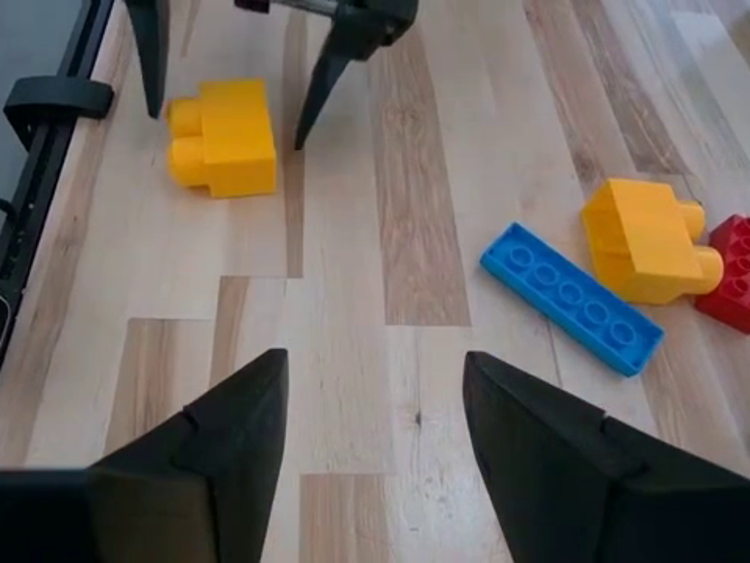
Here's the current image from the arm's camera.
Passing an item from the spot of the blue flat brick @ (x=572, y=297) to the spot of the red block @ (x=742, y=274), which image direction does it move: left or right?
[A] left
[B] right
B
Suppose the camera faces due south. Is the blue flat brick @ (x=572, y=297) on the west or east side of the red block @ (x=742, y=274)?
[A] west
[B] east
B
